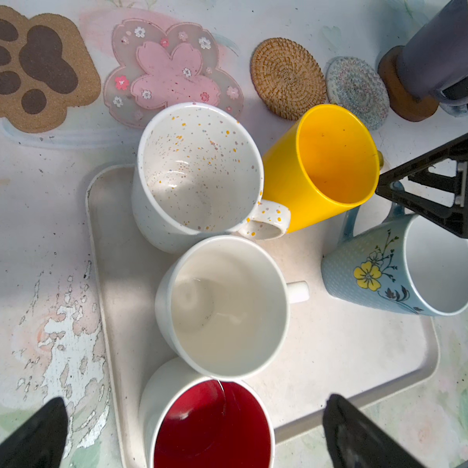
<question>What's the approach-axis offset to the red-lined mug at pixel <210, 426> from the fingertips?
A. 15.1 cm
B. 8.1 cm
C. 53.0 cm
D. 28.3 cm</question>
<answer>B. 8.1 cm</answer>
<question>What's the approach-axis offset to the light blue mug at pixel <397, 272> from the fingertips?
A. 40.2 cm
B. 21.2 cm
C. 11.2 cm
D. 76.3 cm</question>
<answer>C. 11.2 cm</answer>
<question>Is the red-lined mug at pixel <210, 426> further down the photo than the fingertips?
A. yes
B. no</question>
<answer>A. yes</answer>
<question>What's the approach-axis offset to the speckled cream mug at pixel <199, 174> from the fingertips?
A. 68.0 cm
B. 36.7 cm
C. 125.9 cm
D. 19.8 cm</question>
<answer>D. 19.8 cm</answer>
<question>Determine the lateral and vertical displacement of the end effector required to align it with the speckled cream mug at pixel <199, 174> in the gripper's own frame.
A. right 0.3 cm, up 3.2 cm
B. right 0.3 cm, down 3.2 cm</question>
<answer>A. right 0.3 cm, up 3.2 cm</answer>
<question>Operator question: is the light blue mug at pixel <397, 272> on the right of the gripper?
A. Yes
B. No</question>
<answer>A. Yes</answer>
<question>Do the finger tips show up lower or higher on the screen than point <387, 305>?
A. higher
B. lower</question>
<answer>B. lower</answer>
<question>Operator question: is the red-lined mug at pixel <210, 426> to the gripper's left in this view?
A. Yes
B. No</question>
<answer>B. No</answer>
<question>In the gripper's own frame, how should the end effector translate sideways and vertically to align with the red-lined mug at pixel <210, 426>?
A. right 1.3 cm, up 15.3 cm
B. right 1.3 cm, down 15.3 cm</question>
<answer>B. right 1.3 cm, down 15.3 cm</answer>
